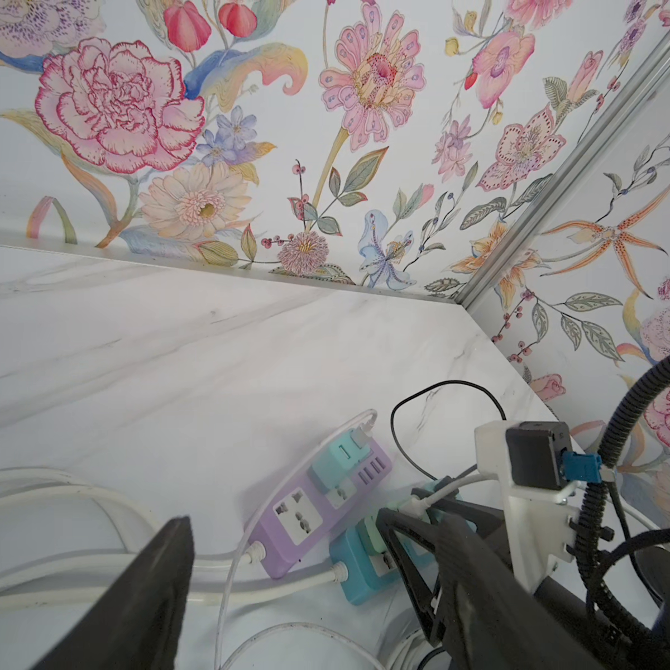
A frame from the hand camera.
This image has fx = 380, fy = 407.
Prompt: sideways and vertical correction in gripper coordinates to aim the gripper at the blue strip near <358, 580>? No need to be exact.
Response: 3 cm right / 21 cm down.

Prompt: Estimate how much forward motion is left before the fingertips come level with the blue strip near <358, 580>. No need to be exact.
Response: About 12 cm.

